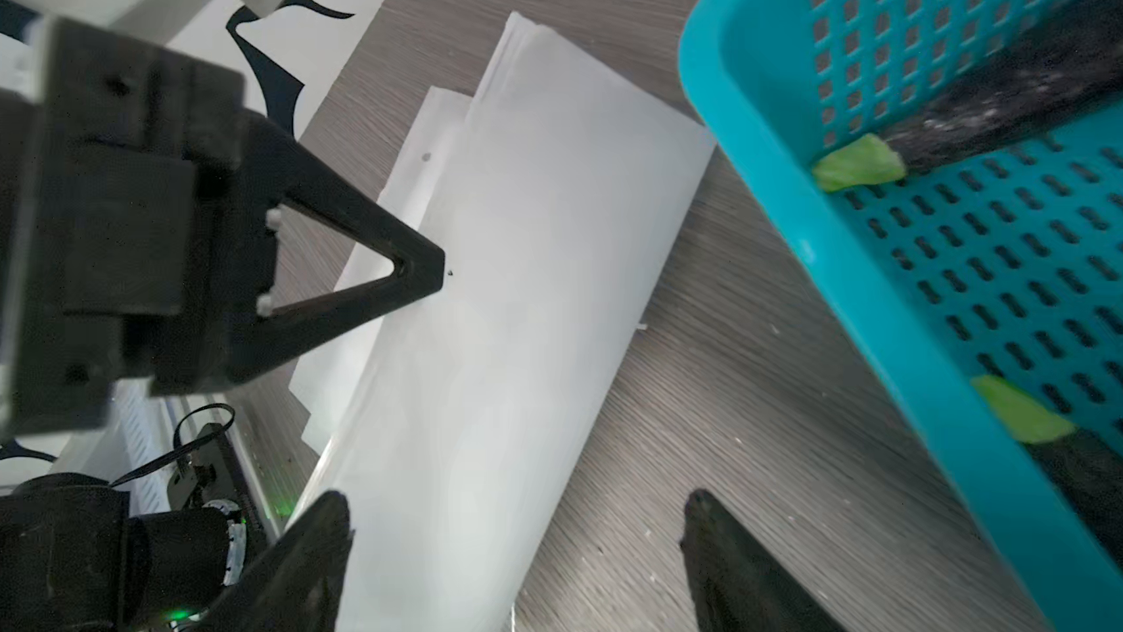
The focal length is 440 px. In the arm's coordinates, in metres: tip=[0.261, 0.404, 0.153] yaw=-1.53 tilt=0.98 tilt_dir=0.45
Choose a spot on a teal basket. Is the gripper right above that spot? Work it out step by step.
Teal basket: pixel (1002, 264)
Going straight down, the gripper lands at: (681, 486)
Error right in the image ≈ 0.131 m
Error up in the image ≈ 0.075 m
Image right, in the arm's axes = (cos(yaw), sin(yaw)) = (cos(-1.53), sin(-1.53)) = (0.041, -0.999)
Image up, in the arm's axes = (-sin(yaw), cos(yaw)) = (0.999, 0.041)
Move = error right * image right + error up * image up = 0.131 * (0.041, -0.999) + 0.075 * (0.999, 0.041) = (0.080, -0.128) m
Target = tip + move = (0.261, 0.404) + (0.080, -0.128) = (0.341, 0.276) m
Distance to move = sqrt(0.080^2 + (-0.128)^2) = 0.151 m
Lined up (within 0.02 m)? 0.151 >= 0.02, so no
